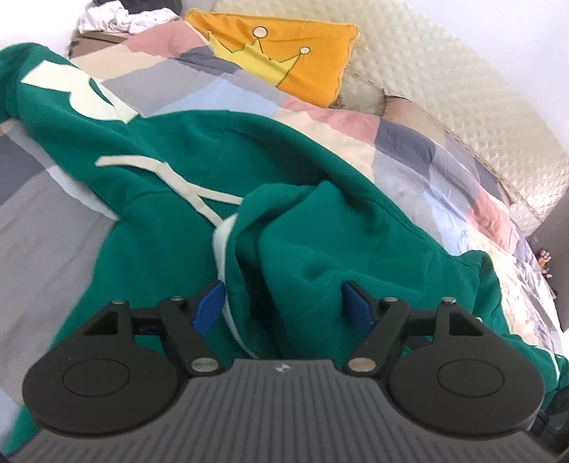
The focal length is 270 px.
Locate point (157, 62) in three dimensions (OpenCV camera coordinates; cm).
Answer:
(-30.1, -38.0, 49.5)

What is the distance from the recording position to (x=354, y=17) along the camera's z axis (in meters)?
0.69

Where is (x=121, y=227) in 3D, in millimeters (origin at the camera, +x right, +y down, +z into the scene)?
(-124, 3, 176)

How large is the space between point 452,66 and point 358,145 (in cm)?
60.4

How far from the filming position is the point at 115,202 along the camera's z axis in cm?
19.0

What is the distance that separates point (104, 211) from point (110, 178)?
0.124 ft

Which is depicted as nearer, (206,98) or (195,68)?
(206,98)

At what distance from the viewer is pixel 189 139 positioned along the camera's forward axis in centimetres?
29.2

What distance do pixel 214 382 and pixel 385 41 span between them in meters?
1.00

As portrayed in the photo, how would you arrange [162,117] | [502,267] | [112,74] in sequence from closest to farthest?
[162,117], [112,74], [502,267]

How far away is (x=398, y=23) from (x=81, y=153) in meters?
0.98

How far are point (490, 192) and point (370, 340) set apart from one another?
0.93 meters

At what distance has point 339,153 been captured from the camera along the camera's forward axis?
49.9cm

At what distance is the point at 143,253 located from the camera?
166 millimetres

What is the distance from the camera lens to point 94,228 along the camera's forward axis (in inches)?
7.56

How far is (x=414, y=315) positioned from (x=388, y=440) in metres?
0.06

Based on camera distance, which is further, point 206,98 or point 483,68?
point 483,68

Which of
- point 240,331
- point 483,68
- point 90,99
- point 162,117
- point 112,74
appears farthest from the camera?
point 483,68

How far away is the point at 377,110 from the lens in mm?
825

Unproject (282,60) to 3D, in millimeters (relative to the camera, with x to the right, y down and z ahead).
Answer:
(-5, -475, 675)

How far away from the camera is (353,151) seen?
0.53 m

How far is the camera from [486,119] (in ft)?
2.39

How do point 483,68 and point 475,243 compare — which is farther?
point 483,68
